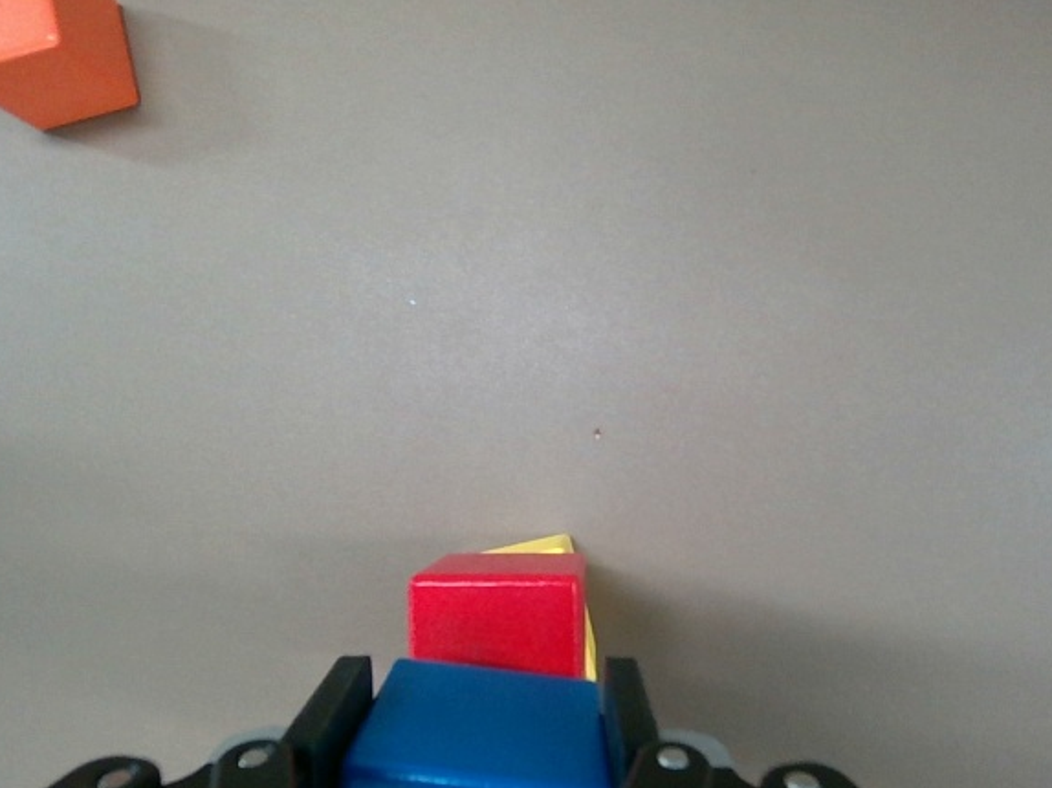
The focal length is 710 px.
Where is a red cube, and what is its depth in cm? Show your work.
Position in the image: (486, 609)
Edge pixels: (409, 615), (583, 615)
Apparent size = 583 - 409 = 174 px
Actual size: about 4.7 cm
Depth = focal length * actual size / apparent size = 710 * 4.7 / 174 = 19.2 cm
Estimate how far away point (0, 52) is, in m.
0.270
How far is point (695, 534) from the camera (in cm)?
29.2
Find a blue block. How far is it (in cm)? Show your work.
Position in the image: (473, 774)
Edge pixels: (345, 767), (605, 767)
Apparent size = 605 - 345 = 260 px
Actual size: about 4.7 cm
Depth = focal length * actual size / apparent size = 710 * 4.7 / 260 = 12.8 cm
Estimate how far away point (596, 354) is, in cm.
29.5
